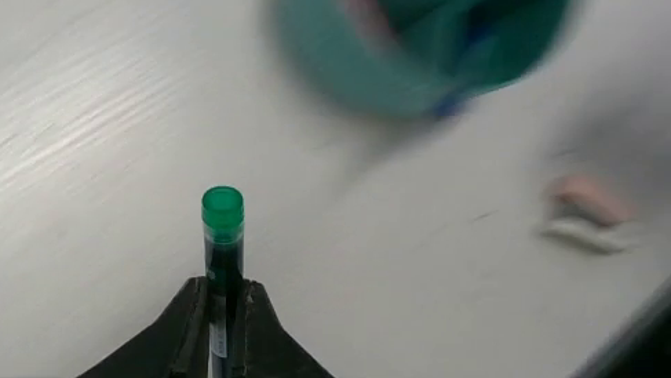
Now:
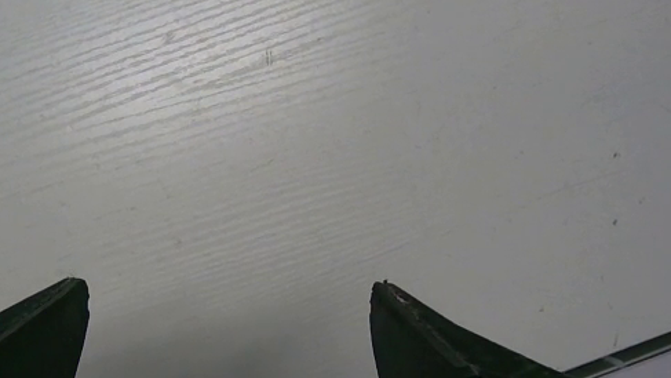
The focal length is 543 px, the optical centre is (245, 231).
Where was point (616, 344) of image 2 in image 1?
out of view
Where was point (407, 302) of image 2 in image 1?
on the gripper
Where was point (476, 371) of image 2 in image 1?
on the gripper
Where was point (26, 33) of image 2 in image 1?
out of view
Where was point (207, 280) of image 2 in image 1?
out of view
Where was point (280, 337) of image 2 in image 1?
out of view
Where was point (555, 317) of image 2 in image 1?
out of view
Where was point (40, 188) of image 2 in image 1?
out of view
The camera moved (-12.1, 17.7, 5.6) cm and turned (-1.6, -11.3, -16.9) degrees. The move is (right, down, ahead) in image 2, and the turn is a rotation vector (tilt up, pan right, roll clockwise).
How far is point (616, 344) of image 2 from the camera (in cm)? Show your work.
In image 1: out of view, so can't triangulate
Estimated depth ≈ 28.9 cm
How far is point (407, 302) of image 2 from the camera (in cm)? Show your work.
In image 1: it moves with the camera, so can't triangulate
Estimated depth ≈ 12.3 cm
